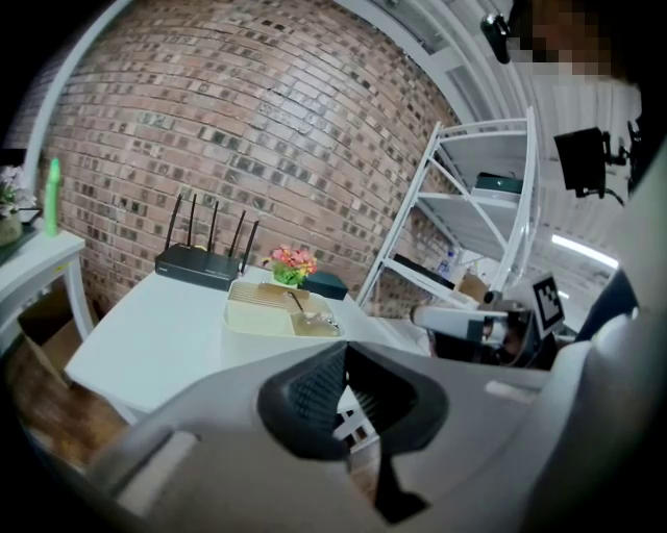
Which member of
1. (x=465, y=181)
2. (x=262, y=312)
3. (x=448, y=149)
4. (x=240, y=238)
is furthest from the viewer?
(x=465, y=181)

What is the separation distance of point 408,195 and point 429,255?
0.569m

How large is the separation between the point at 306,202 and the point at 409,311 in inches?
47.45

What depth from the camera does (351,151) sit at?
24.94 inches

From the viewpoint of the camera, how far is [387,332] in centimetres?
92.2

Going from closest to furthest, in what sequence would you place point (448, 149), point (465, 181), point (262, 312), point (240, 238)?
point (262, 312)
point (240, 238)
point (448, 149)
point (465, 181)

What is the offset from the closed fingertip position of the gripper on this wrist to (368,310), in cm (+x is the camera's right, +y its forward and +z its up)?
(20.4, 94.2, -26.0)

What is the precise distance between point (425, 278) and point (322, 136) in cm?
76.8

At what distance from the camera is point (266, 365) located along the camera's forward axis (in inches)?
2.68

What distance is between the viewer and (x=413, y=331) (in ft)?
3.593

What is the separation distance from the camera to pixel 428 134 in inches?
29.25

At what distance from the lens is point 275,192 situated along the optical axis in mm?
580

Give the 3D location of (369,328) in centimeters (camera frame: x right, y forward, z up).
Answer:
(12.4, 58.2, -24.6)

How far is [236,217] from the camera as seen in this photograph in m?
0.550

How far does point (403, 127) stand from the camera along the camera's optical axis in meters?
0.672

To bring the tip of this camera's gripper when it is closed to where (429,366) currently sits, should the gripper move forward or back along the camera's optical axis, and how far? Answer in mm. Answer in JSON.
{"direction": "back", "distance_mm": 47}

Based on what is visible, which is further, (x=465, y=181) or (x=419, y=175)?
(x=465, y=181)

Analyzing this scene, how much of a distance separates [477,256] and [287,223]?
5.503 feet

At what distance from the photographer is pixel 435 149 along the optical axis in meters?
0.723

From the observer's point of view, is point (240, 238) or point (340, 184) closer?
point (240, 238)

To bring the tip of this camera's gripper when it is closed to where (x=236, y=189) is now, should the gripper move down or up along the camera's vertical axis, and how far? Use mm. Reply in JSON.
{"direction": "up", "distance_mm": 347}

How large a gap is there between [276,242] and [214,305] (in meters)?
0.385

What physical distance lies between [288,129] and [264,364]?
0.756 metres

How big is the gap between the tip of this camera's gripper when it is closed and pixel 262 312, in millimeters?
193

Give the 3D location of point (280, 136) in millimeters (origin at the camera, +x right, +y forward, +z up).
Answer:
(-226, 502, 513)

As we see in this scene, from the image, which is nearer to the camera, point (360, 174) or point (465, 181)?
point (360, 174)

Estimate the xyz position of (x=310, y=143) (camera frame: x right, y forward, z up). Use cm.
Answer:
(-11.6, 55.5, 51.3)
